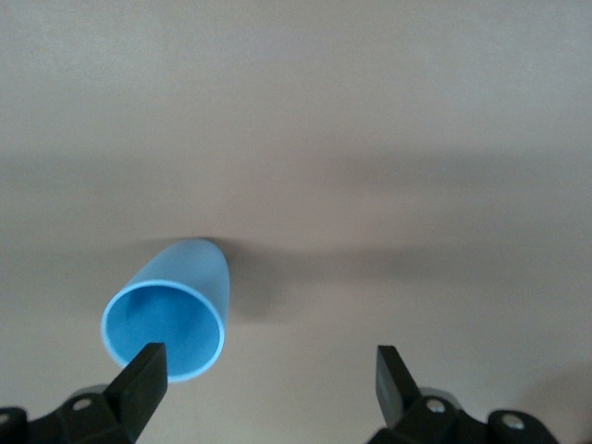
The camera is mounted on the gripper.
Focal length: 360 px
which way to nudge the arm for the sky-blue cup at 173,304, left or right
Answer:
left
what depth is the sky-blue cup at 173,304 at
(in mm) A rough figure will do. Digits only.
Answer:
307
